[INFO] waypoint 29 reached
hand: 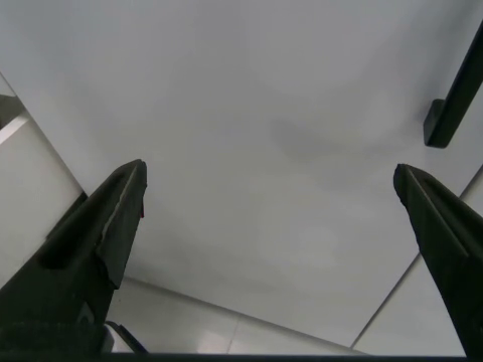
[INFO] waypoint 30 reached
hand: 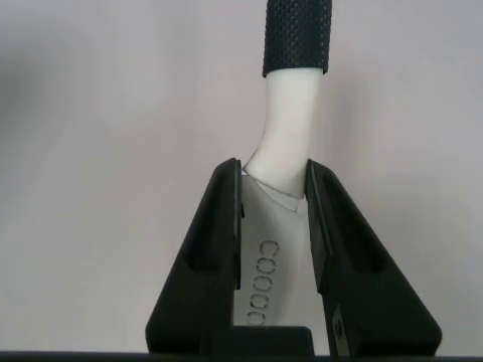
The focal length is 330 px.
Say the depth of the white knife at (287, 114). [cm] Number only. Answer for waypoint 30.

11.2

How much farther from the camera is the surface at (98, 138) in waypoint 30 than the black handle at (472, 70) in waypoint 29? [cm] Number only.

11.0

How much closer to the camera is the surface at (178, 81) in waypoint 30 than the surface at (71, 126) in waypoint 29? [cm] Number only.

6.8

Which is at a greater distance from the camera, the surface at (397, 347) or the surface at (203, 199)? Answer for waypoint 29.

surface at (397, 347)

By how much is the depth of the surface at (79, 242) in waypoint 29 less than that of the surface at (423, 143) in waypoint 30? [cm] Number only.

18.4

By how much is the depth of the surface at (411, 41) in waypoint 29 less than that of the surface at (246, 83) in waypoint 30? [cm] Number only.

10.4

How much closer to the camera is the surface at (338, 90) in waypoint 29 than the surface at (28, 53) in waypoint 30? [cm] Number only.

7.5

